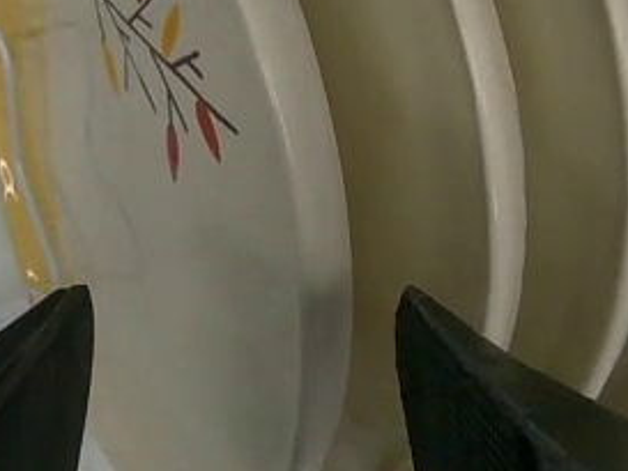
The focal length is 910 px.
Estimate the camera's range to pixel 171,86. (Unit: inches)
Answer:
7.3 inches
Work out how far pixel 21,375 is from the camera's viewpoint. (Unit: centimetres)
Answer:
10.2 centimetres
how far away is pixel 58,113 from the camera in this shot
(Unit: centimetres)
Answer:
25.5 centimetres
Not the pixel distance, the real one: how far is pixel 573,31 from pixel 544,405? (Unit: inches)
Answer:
3.5 inches
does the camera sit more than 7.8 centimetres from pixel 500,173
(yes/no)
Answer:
yes
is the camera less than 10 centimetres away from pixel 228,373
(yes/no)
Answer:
no
